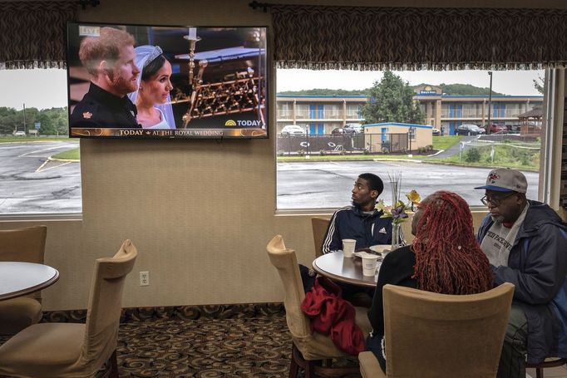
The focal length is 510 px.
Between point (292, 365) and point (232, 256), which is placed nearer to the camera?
point (292, 365)

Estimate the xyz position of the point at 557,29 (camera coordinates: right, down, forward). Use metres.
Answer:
(2.30, -1.34, 4.30)

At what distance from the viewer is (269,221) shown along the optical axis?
4336 millimetres

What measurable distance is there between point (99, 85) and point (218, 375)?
2349mm

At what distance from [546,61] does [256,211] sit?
2750mm

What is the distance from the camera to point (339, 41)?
419cm

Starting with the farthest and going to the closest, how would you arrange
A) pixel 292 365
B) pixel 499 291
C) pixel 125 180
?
1. pixel 125 180
2. pixel 292 365
3. pixel 499 291

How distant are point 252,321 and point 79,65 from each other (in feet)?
8.04

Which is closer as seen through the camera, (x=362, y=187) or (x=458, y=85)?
(x=362, y=187)

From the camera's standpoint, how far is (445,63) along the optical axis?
4293 millimetres

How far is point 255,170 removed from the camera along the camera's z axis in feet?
14.1

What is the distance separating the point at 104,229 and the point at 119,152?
25.5 inches

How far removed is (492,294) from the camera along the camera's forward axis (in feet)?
6.12

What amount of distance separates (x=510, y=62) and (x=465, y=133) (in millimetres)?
714

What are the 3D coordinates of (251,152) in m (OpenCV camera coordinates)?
(-0.27, -0.30, 4.27)

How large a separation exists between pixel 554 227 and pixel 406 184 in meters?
2.24

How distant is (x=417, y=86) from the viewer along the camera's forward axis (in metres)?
4.56

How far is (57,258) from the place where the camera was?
165 inches

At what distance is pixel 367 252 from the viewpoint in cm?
321

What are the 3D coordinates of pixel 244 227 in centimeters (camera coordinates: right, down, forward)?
(-33, 32, 432)

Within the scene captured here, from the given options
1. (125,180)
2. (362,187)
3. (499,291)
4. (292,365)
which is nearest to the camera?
(499,291)

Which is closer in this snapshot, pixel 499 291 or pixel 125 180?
pixel 499 291

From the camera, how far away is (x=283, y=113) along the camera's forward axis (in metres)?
4.43
